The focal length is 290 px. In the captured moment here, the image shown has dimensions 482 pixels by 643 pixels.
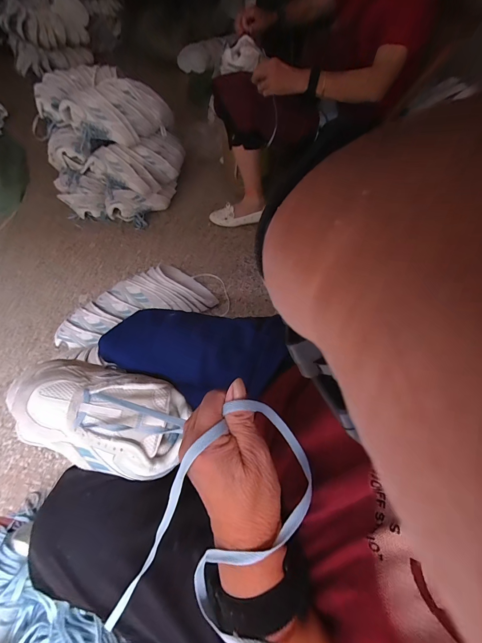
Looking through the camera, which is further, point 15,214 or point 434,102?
point 15,214

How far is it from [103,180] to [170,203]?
10.11 inches

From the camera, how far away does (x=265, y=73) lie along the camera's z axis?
764mm

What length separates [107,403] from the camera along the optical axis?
36.4cm

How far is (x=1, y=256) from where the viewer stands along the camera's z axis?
1087mm

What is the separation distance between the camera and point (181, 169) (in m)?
1.25

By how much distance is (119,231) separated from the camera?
1174mm

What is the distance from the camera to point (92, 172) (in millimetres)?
1116

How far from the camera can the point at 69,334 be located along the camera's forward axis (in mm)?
804

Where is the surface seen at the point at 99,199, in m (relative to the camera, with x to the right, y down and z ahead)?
(-0.550, -0.474, 1.136)

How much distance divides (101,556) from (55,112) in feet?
4.25

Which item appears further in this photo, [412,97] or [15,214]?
[15,214]

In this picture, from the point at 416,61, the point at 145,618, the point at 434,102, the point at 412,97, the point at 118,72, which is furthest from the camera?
the point at 118,72

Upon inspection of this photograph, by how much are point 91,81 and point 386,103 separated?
1027 mm

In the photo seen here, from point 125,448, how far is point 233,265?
82.3cm

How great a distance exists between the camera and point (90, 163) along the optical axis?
108.4 centimetres

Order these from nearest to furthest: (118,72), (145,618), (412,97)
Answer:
(145,618) < (412,97) < (118,72)

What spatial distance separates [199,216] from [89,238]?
17.26 inches

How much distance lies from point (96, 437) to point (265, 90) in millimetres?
925

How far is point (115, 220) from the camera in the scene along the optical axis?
1191 millimetres

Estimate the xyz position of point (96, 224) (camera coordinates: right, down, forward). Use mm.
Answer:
(-583, -392, 1183)

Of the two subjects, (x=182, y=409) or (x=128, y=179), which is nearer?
(x=182, y=409)

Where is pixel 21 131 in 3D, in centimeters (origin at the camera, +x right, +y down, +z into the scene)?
(-116.5, -100.6, 155.2)
